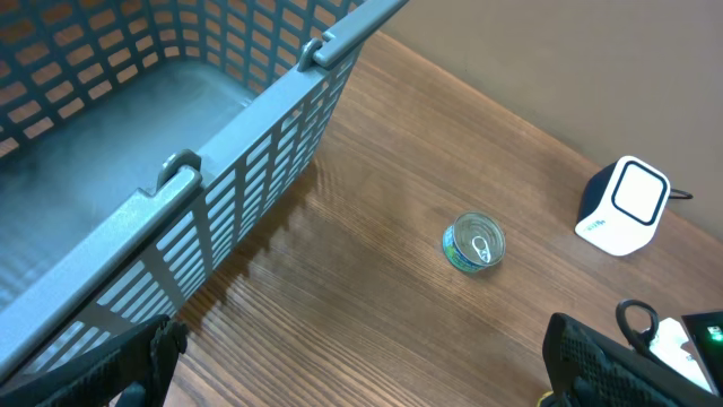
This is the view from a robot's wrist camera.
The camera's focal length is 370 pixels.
camera-to-point (557, 70) distance	59.1 cm
camera-to-point (349, 163) distance	51.5 cm
camera-to-point (465, 23) distance	60.4 cm
camera-to-point (472, 110) distance	63.6 cm
camera-to-point (261, 235) distance	43.4 cm
camera-to-point (71, 315) distance	11.9 cm
